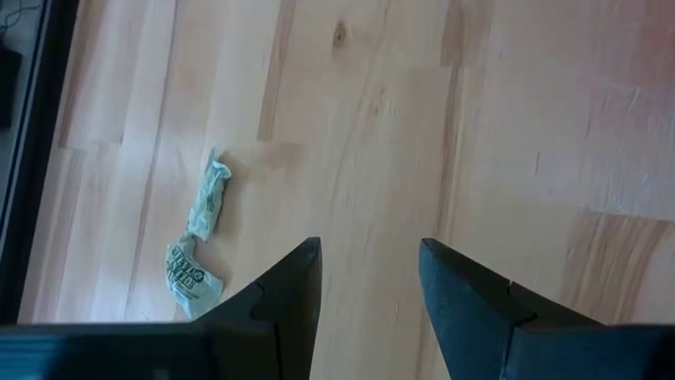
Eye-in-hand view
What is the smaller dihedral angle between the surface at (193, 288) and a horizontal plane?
25 deg.

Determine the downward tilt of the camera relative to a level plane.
66 deg.

